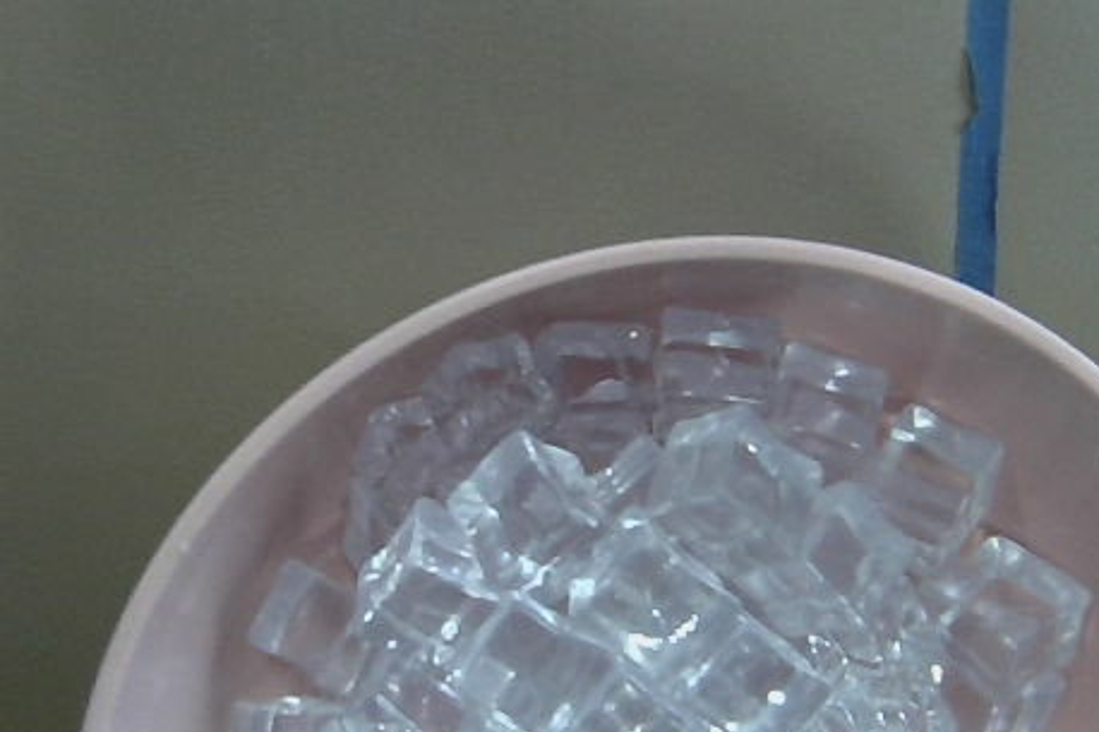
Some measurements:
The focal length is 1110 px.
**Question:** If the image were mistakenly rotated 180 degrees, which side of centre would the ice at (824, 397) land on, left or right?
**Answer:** left

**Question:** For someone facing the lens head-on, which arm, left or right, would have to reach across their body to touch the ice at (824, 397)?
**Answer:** right

